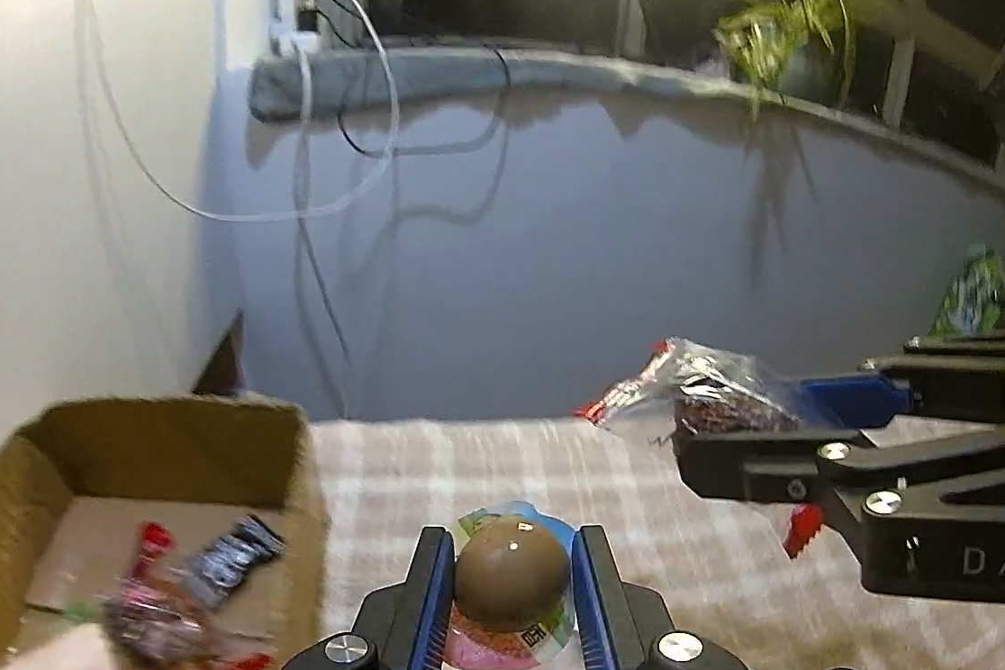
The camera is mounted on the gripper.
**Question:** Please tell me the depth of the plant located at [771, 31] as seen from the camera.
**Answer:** 534 mm

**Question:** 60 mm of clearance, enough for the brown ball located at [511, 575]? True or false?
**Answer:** true

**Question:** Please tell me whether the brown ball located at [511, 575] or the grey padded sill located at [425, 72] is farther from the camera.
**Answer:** the grey padded sill

